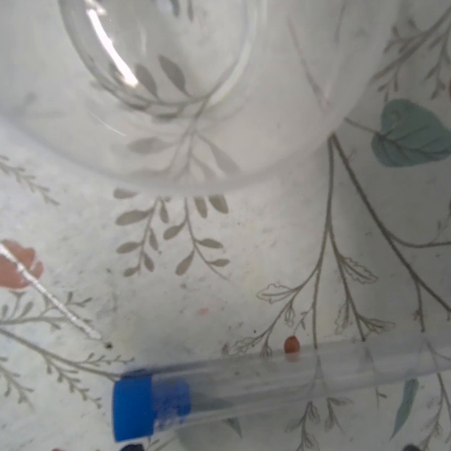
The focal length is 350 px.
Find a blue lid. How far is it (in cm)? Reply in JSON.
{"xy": [133, 419], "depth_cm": 9.5}
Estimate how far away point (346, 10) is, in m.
0.083
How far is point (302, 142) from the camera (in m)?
0.091
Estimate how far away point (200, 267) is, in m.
0.096
